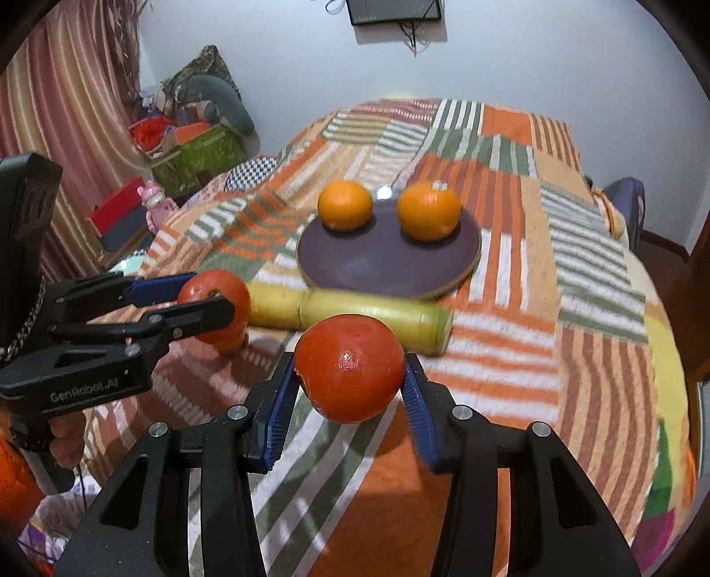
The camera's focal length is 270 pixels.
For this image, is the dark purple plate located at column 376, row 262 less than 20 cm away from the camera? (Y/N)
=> N
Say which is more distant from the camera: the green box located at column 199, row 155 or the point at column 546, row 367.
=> the green box located at column 199, row 155
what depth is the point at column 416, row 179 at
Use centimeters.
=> 36.9 cm
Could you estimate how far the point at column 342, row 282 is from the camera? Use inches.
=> 10.2 in
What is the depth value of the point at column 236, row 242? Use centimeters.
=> 35.4 cm
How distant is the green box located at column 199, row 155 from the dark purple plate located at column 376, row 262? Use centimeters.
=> 141.9 cm
